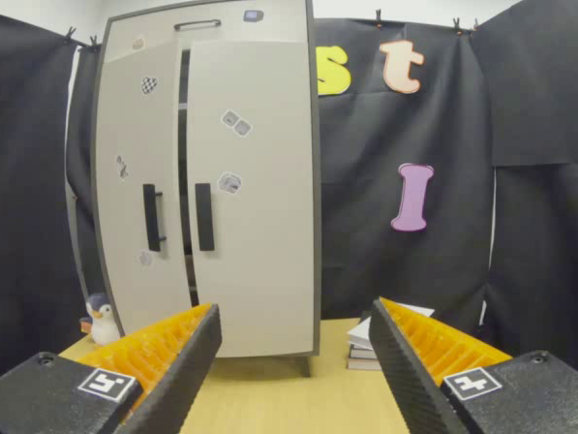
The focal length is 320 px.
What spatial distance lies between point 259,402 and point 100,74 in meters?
0.99

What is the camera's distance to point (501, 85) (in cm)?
98.5

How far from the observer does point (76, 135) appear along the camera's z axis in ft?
3.64

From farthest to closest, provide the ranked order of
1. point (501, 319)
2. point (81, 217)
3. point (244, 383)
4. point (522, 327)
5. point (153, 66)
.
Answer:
point (81, 217), point (501, 319), point (522, 327), point (244, 383), point (153, 66)

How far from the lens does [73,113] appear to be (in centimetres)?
108.9

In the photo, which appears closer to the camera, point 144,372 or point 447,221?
point 144,372

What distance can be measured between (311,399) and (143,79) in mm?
916

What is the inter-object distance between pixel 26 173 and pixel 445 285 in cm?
186.4

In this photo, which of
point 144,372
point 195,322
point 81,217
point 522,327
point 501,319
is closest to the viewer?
point 144,372

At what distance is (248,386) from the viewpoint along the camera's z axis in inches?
27.86

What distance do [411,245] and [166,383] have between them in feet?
4.11

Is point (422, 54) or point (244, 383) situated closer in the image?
point (244, 383)

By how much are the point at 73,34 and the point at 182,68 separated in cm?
119.3

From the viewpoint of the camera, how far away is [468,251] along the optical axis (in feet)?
3.87

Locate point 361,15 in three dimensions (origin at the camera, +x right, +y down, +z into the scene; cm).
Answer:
(37.0, -112.5, 120.4)

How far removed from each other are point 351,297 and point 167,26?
1.26m

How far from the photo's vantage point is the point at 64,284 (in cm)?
110.9

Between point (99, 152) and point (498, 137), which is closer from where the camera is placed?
point (99, 152)

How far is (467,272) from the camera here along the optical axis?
46.74 inches

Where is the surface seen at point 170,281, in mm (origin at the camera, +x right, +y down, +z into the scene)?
(-237, 152, 582)

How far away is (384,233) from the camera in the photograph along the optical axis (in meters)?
1.21

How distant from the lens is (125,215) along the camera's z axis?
0.58 metres

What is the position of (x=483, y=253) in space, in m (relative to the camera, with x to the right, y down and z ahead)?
(0.858, 0.206, 1.171)
